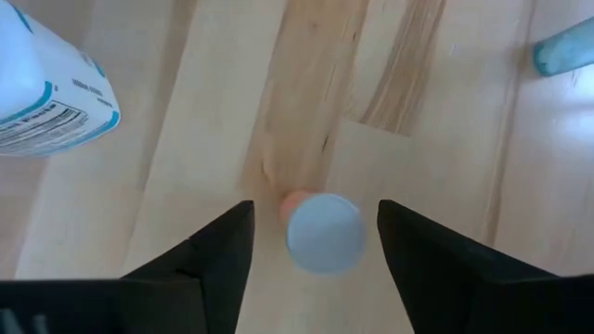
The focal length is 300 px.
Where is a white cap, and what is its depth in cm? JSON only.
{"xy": [327, 228], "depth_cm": 10.4}
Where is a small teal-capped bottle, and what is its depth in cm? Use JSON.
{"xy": [563, 52], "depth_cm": 16.8}
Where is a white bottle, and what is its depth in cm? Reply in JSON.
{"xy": [58, 105], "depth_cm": 11.0}
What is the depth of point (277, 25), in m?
0.178
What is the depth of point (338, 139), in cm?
18.1
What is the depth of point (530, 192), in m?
0.200
